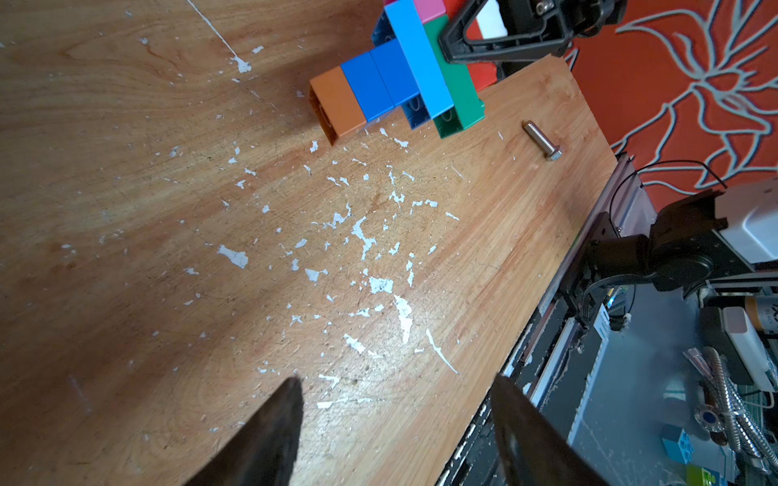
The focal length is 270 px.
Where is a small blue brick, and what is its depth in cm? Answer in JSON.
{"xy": [360, 69], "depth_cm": 16.9}
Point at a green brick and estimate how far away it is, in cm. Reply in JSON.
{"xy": [466, 114], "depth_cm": 19.6}
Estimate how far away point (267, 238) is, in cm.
19.7
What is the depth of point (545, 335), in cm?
32.7
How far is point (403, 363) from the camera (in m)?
0.229
